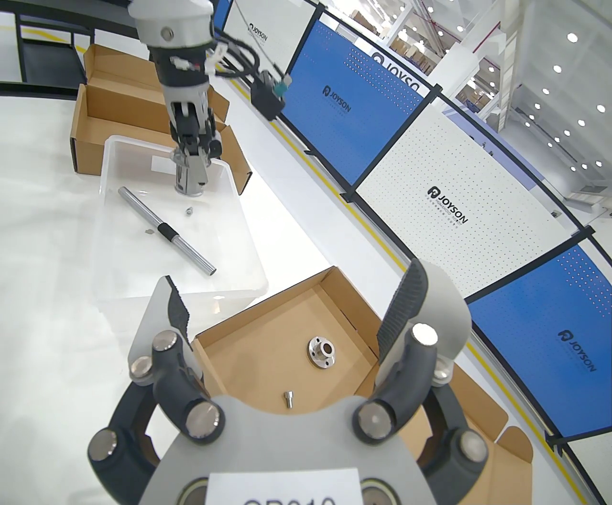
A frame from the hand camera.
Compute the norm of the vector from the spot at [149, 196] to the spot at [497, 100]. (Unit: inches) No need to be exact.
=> About 195 in.
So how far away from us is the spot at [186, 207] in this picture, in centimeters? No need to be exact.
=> About 43 cm.
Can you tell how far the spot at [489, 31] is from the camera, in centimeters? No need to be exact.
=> About 244 cm.
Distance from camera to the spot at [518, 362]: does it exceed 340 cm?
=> No.
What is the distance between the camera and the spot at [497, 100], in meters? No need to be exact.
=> About 3.32 m.
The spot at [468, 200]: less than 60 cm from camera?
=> No.
